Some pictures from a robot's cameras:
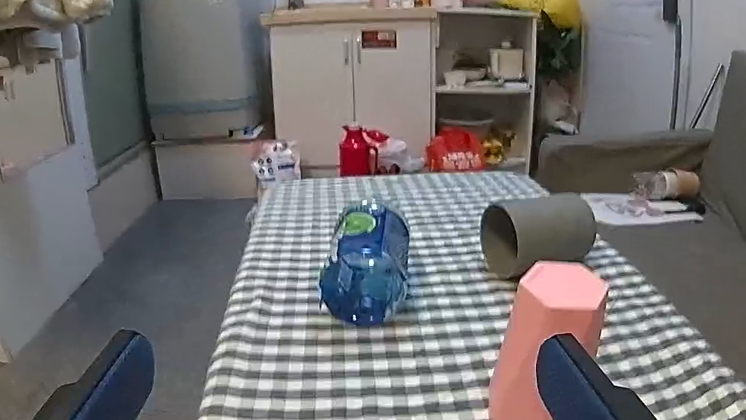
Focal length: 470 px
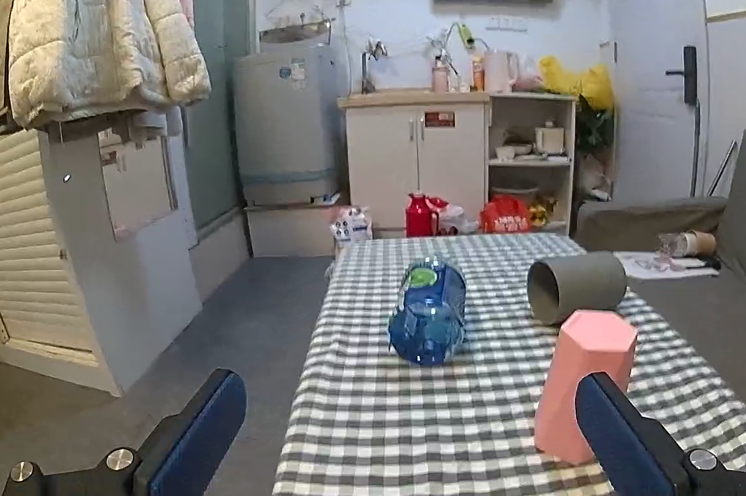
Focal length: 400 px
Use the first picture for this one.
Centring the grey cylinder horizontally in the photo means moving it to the left.
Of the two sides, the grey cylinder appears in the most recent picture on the right.
